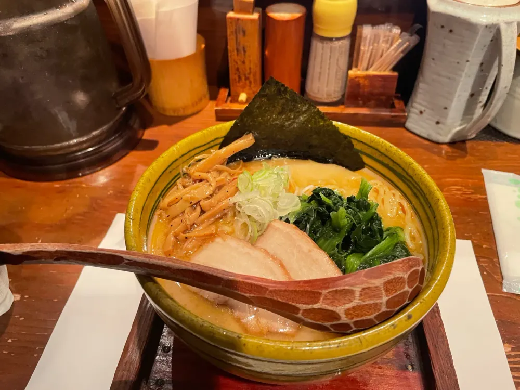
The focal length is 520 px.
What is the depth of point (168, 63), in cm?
51.3
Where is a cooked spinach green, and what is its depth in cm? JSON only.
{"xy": [349, 228], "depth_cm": 34.7}
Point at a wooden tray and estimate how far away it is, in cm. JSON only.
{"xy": [330, 111], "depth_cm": 52.1}
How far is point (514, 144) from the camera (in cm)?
50.8
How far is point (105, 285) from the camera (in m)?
0.385
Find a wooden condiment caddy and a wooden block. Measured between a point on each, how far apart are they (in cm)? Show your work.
Wooden condiment caddy: at (247, 78), depth ≈ 53.4 cm
Wooden block: at (244, 53), depth ≈ 51.6 cm
Difference in the image plane ≈ 2.1 cm
Depth difference = 53.4 - 51.6 = 1.8 cm
Straight-line distance = √(difference in the image plane² + depth difference²) = √(2.1² + 1.8²) = 2.8 cm
